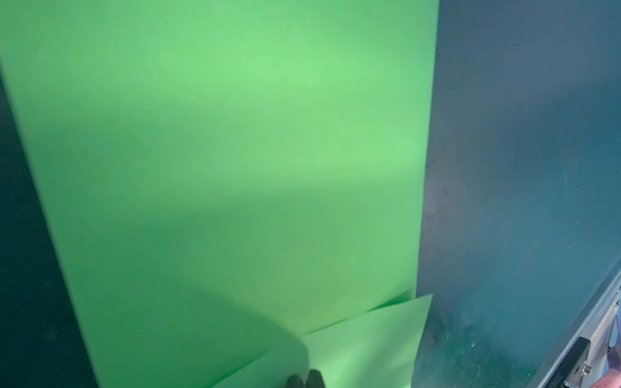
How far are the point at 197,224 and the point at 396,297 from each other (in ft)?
0.27

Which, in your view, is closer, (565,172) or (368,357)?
(368,357)

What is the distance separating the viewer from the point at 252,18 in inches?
2.56

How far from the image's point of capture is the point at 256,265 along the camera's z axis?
0.256ft

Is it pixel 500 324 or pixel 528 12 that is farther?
pixel 500 324

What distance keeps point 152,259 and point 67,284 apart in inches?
0.55

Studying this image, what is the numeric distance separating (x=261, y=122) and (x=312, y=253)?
0.122ft

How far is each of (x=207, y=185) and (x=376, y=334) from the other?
0.08 m

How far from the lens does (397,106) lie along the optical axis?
0.10m

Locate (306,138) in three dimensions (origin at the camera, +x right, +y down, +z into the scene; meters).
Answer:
(-0.001, -0.013, 0.079)

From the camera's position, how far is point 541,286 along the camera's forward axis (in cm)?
23.0

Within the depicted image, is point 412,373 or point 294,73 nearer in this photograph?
point 294,73

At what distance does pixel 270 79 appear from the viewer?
0.230ft

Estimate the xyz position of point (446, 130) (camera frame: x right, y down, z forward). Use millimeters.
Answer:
(50, -22, 117)

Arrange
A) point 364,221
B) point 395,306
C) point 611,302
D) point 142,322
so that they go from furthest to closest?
point 611,302, point 395,306, point 364,221, point 142,322

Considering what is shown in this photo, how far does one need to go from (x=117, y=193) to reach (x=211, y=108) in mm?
23

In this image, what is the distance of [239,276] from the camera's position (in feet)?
0.25

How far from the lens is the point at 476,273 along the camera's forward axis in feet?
0.52

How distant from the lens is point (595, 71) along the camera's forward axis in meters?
0.21

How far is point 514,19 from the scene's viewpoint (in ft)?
0.43

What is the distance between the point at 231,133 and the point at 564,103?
207 mm

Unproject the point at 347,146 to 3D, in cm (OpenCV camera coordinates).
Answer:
(1.0, -1.2, 8.8)

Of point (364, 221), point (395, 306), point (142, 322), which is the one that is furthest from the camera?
point (395, 306)
